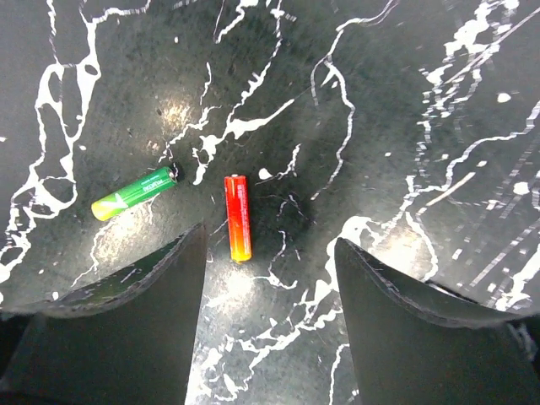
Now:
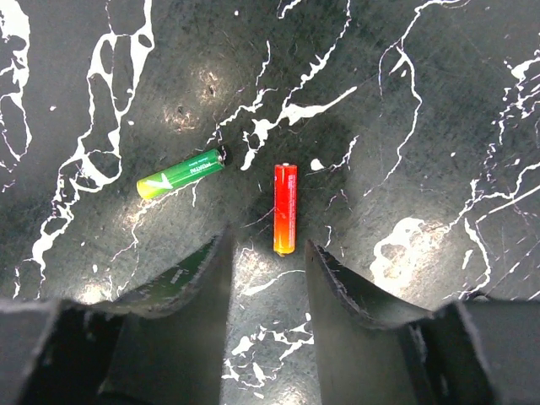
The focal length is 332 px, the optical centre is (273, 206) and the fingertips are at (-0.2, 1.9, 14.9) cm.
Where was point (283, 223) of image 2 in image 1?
[237, 231]
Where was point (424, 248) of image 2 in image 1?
[374, 244]
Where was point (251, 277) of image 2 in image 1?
[213, 288]
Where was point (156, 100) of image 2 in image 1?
[106, 125]
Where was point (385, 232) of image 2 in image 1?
[335, 232]
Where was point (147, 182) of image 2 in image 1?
[101, 203]
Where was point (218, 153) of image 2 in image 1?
[169, 170]
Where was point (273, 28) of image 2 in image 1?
[212, 51]
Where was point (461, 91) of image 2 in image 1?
[387, 97]
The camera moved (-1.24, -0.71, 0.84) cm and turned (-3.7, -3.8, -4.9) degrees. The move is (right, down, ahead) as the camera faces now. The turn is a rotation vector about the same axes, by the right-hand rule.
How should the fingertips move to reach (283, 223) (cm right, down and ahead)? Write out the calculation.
In image 1: (237, 231)
Lens distortion: small
Without the rotation = (237, 231) rotated by (3.7, 3.8, 4.9) degrees = (258, 207)
Shift in x = 258 - 283 = -25 px
Pixels from centre = 258 - 273 = -15 px
Depth = (focal length * move right - pixels from centre * move ahead) / shift = (332 * (-1.24) - (-15) * 0.84) / (-25) = (-411.68 - (-12.6)) / (-25) = -399.08 / (-25) = 16.0 cm
Right of the camera = (x - centre x) * depth / focal length = (283 - 273) * 16.0 / 332 = 0.5 cm
Down from the camera = (y - centre y) * depth / focal length = (223 - 206) * 16.0 / 332 = 0.8 cm
From the fingertips = (right, down, depth) - fingertips = (0.5, 0.8, 16.0) - (-0.2, 1.9, 14.9) = (0.7, -1.1, 1.1) cm
Between the fingers? no
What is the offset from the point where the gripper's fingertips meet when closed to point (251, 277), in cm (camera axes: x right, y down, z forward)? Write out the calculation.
In image 1: (213, 288)
Lens distortion: small
Without the rotation = (213, 288) rotated by (3.7, 3.8, 4.9) degrees = (230, 261)
Shift in x = 230 - 251 = -21 px
Pixels from centre = 230 - 273 = -43 px
Depth = (focal length * move right - pixels from centre * move ahead) / shift = (332 * (-1.24) - (-43) * 0.84) / (-21) = (-411.68 - (-36.12)) / (-21) = -375.56 / (-21) = 17.9 cm
Right of the camera = (x - centre x) * depth / focal length = (251 - 273) * 17.9 / 332 = -1.2 cm
Down from the camera = (y - centre y) * depth / focal length = (277 - 206) * 17.9 / 332 = 3.8 cm
From the fingertips = (right, down, depth) - fingertips = (-1.2, 3.8, 17.9) - (-0.2, 1.9, 14.9) = (-1.0, 1.9, 3.0) cm
Between the fingers? no
